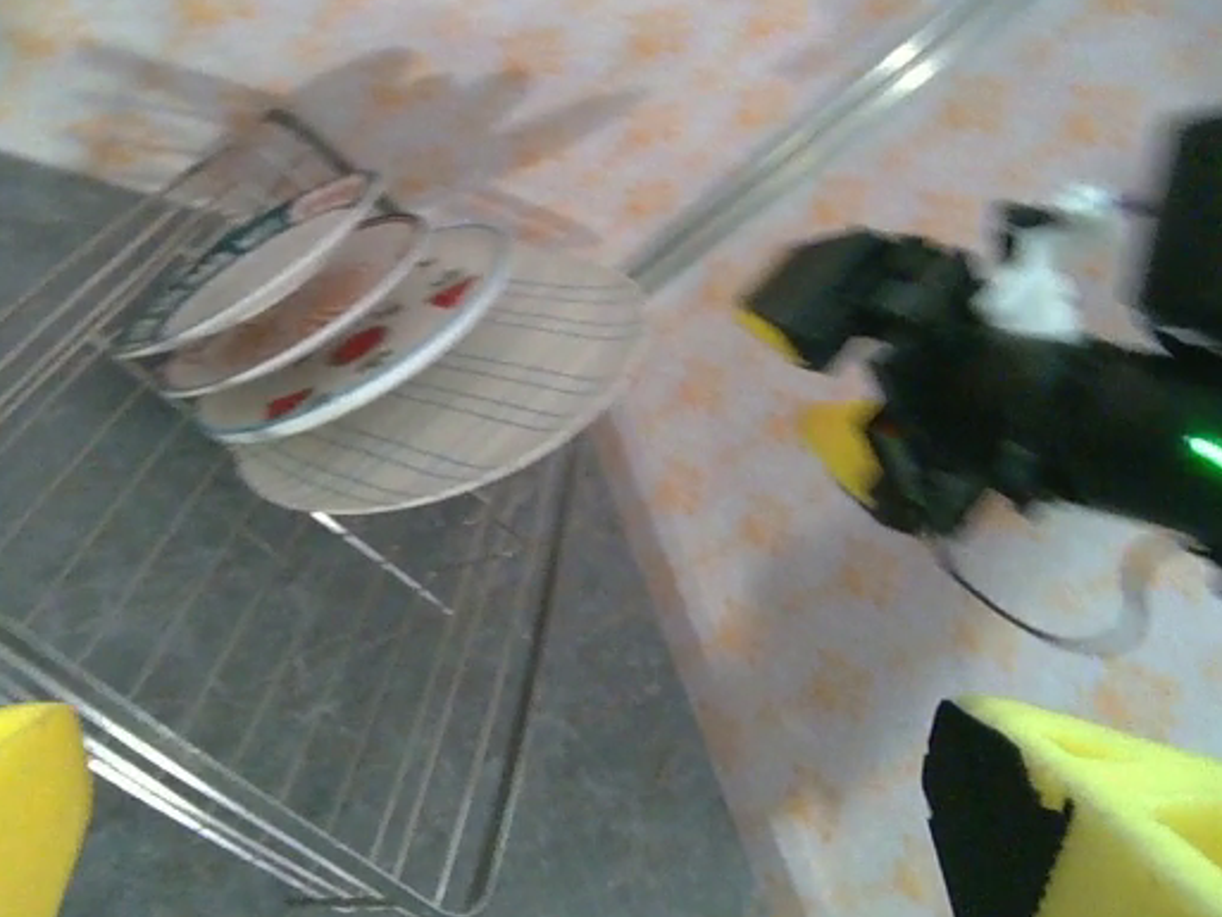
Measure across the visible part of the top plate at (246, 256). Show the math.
True span: about 17.8 cm
Opposite edges: (115, 349), (379, 191)
Span in the image = sqrt((379 - 115)^2 + (349 - 191)^2) = 308 px
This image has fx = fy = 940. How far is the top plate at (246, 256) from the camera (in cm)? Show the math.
Distance from the camera = focal length * true span / span in the image = 940 * 17.8 / 308 = 54.3 cm
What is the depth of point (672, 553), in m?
0.87
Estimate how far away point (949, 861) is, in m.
0.09
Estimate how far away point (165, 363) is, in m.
0.54
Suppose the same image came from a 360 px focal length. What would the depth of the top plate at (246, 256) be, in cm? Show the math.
Distance from the camera = focal length * true span / span in the image = 360 * 17.8 / 308 = 20.8 cm
